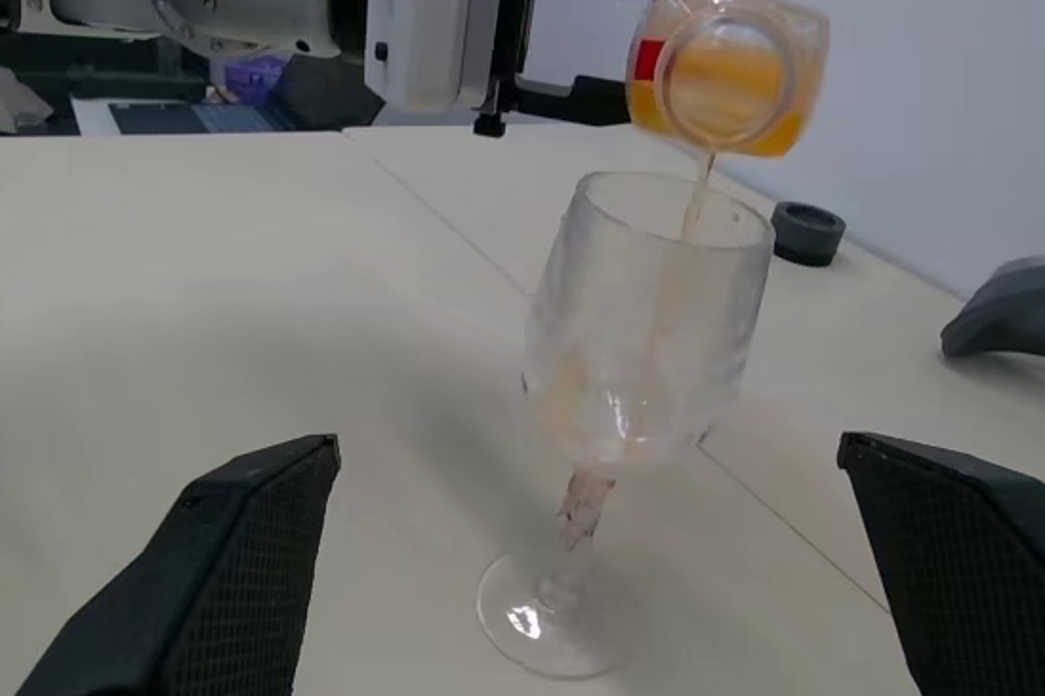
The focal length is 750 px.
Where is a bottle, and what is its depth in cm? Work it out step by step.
Location: (725, 65)
Edges: (632, 52), (817, 89)
Size in the image = √((817 - 632)² + (89 - 52)²) = 189 px
Actual size ≈ 5.4 cm
Distance from the camera = focal length · actual size / size in the image = 750 · 5.4 / 189 = 21.4 cm
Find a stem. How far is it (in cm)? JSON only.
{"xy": [559, 590], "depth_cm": 31.4}
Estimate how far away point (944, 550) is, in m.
0.079
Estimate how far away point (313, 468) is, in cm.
9.1
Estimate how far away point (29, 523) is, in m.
0.300
